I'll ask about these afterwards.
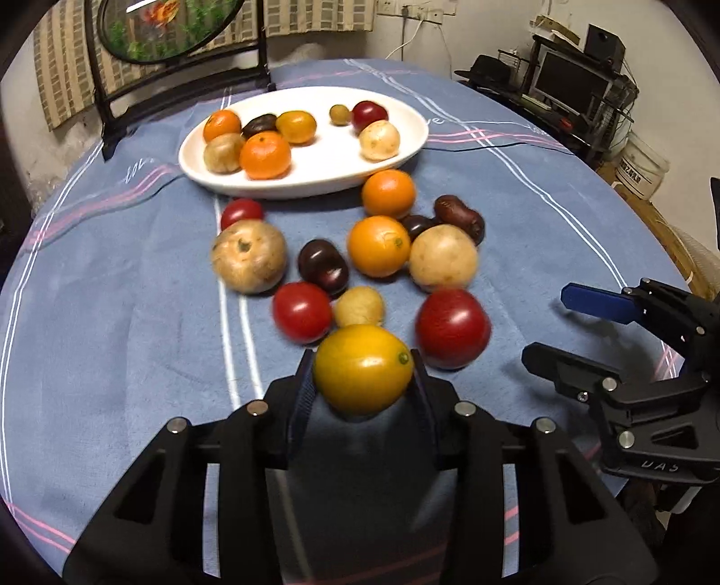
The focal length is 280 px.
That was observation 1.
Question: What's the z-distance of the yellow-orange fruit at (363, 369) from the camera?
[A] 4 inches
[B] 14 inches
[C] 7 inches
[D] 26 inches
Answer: A

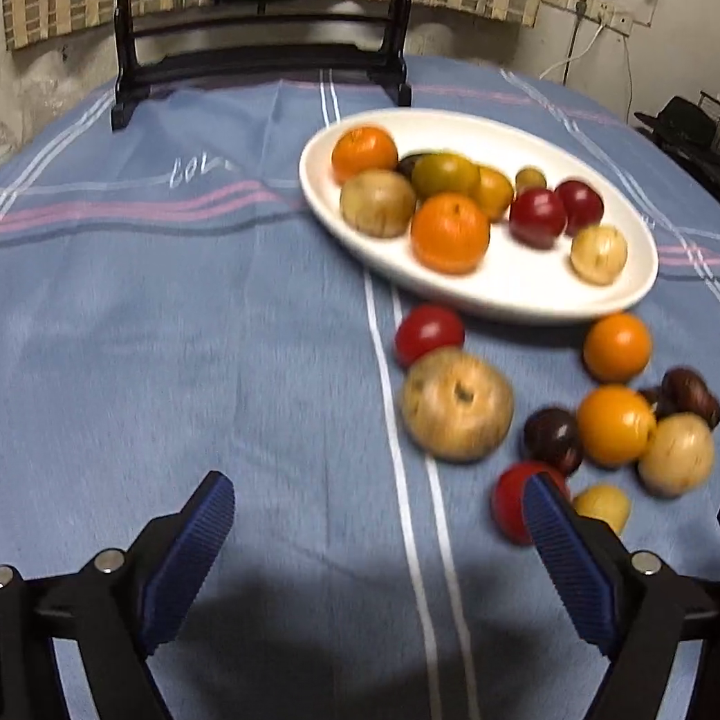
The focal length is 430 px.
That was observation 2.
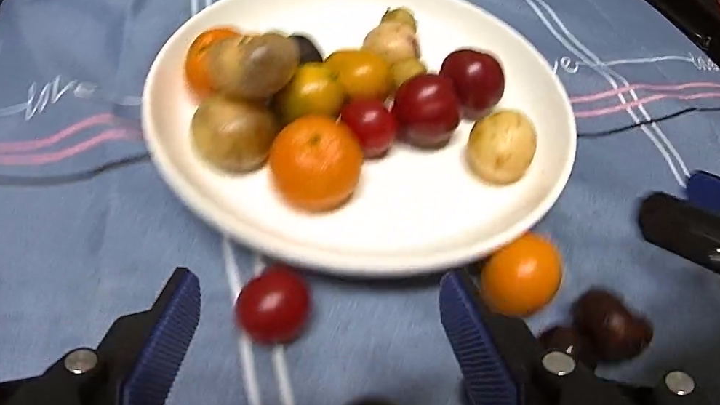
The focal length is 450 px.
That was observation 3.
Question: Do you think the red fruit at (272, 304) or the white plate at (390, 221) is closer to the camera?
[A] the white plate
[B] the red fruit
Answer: B

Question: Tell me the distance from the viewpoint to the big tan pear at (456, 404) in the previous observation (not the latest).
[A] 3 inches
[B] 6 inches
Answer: B

